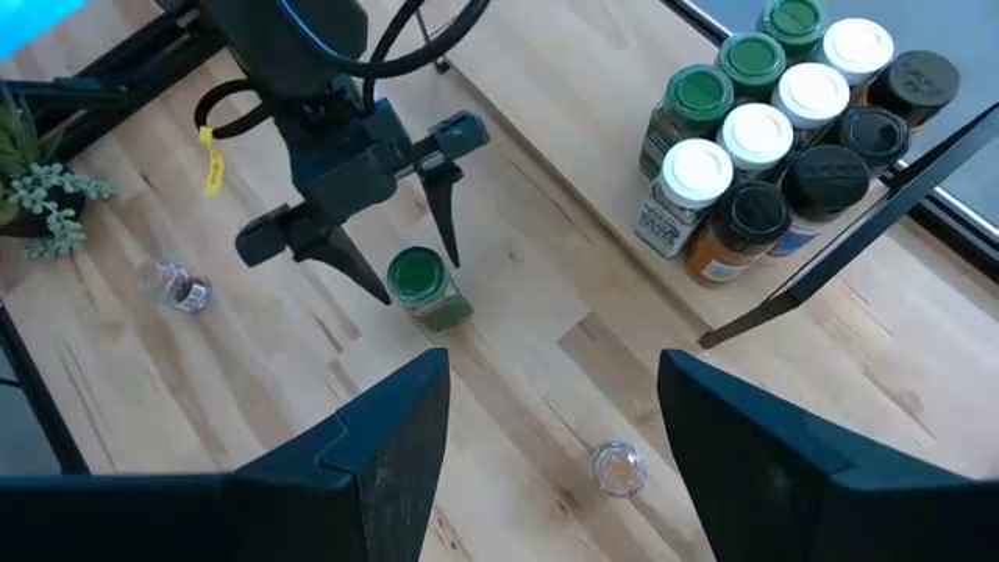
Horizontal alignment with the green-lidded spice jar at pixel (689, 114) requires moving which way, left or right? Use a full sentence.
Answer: In the photo, the green-lidded spice jar at pixel (689, 114) is found to the right of the gripper.
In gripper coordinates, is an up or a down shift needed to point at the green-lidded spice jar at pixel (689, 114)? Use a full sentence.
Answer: For pointing at the green-lidded spice jar at pixel (689, 114), the required vertical shift in the tool frame is up.
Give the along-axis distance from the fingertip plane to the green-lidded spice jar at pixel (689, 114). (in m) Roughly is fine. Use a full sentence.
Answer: Depth-wise, along the approach, the green-lidded spice jar at pixel (689, 114) lies in front of the fingers by 0.26 m.
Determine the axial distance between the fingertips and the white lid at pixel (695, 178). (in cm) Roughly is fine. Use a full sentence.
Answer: The gripper's remaining advance to be level with the white lid at pixel (695, 178) is 23 cm.
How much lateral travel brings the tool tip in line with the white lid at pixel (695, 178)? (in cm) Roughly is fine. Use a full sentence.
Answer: I need to move sideways to line up with the white lid at pixel (695, 178), and the move is 11 cm right.
